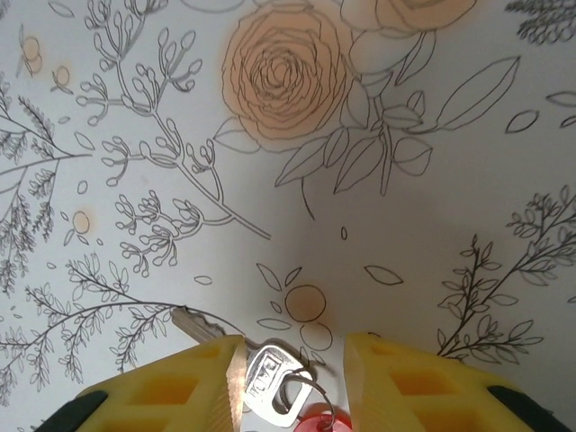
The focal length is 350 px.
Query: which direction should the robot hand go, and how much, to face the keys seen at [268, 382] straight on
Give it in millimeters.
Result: left 8 mm, down 22 mm
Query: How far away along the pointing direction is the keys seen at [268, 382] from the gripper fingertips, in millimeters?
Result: 8 mm
